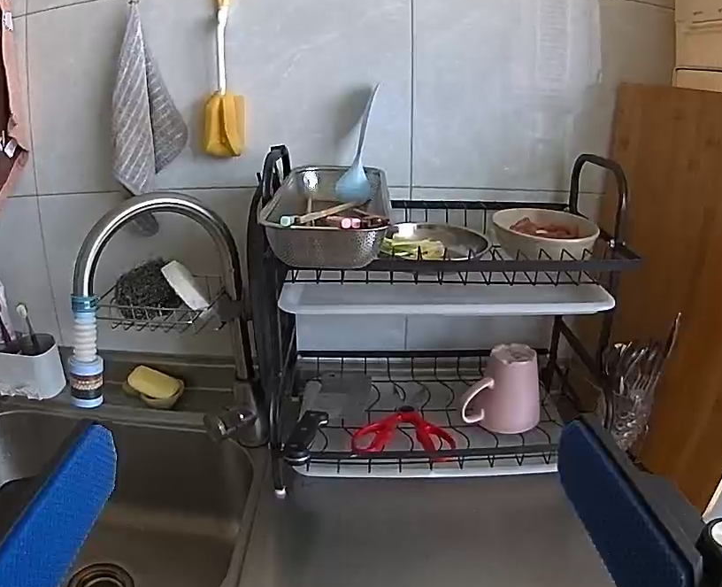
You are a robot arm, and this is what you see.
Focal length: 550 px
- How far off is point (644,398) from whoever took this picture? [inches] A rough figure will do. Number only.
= 24
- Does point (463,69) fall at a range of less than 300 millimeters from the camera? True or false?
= False
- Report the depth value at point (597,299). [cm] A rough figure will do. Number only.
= 56
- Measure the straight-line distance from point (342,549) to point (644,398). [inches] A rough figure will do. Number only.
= 16
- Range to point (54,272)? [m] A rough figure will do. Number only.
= 0.80
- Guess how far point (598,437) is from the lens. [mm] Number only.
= 101
